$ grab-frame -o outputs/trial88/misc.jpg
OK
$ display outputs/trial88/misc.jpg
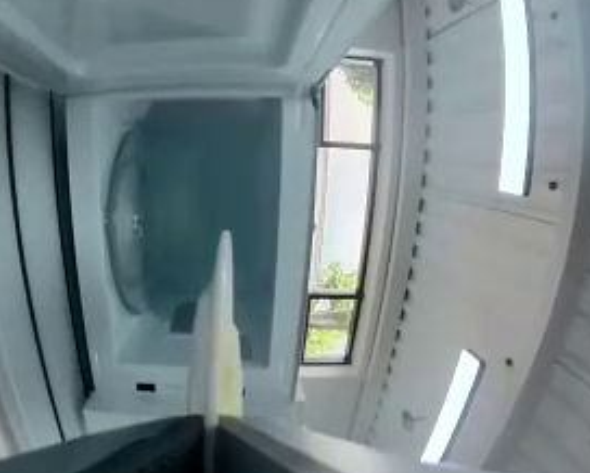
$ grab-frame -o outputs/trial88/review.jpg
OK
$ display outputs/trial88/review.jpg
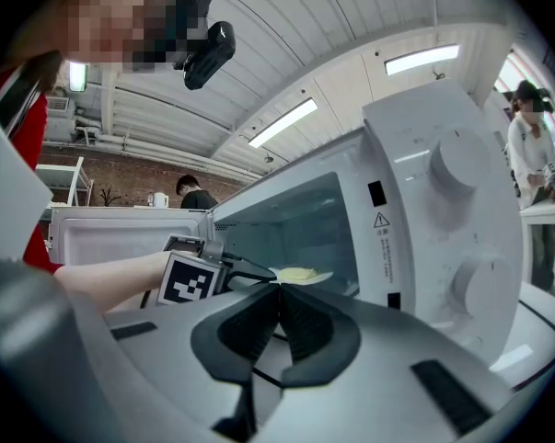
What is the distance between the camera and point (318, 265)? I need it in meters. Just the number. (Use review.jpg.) 0.40
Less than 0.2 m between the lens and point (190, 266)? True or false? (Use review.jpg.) true
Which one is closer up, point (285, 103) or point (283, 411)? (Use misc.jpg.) point (285, 103)
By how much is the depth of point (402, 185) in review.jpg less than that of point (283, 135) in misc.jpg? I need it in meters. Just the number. 0.20
